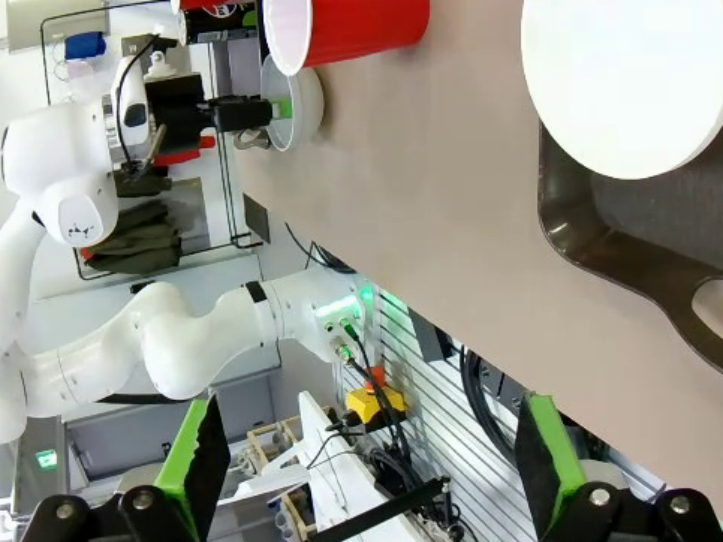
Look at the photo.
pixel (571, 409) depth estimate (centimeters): 35
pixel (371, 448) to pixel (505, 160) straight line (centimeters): 75
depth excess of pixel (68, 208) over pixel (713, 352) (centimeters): 33
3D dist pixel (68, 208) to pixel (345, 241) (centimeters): 32
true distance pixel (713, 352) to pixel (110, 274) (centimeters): 408
